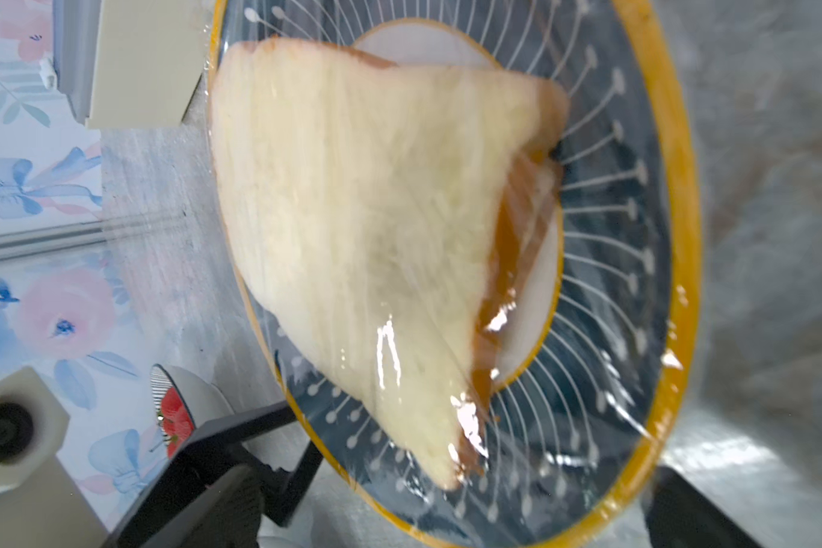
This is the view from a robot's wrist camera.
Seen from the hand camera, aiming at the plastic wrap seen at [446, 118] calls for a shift up.
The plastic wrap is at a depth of ten centimetres.
